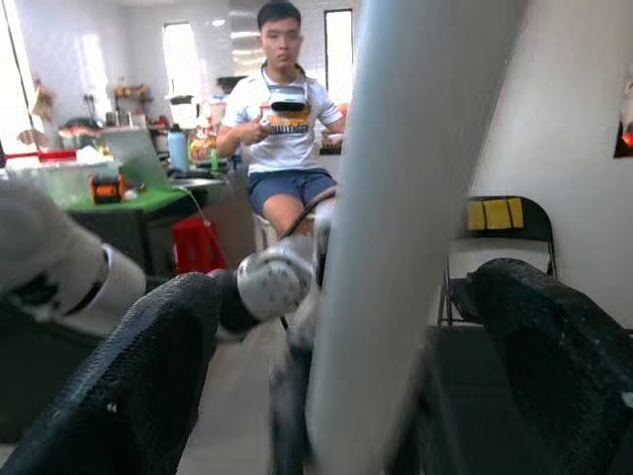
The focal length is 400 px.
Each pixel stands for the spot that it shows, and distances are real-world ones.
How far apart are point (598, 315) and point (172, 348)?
76 mm

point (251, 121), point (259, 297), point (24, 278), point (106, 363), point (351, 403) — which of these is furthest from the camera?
point (251, 121)

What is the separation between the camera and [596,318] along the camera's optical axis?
66 millimetres

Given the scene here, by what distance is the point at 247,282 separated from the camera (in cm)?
32.9

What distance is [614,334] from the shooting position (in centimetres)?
6.3

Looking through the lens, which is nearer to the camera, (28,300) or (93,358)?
(93,358)

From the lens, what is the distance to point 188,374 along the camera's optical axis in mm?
78

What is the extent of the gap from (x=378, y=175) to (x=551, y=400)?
50mm

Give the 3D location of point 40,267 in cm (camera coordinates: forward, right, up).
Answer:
(25.3, -18.2, -2.3)

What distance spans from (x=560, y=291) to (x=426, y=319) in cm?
2.5

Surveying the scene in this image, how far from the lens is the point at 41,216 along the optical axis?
9.68 inches

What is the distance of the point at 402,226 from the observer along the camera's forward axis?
0.222ft

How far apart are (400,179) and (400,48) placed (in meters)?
0.021

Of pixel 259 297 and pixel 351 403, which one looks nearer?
pixel 351 403

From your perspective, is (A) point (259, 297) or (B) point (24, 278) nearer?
(B) point (24, 278)

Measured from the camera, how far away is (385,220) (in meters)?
0.068

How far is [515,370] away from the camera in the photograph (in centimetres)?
8.1

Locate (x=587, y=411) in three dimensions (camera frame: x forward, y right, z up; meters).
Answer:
(0.061, 0.042, -0.028)

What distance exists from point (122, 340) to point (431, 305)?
56 millimetres

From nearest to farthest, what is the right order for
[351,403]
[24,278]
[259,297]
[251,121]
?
[351,403], [24,278], [259,297], [251,121]

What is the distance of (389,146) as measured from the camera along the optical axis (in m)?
0.068

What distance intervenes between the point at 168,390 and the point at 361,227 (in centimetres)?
4.6

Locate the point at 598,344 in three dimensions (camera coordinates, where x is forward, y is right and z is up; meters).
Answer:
(0.061, 0.044, -0.018)
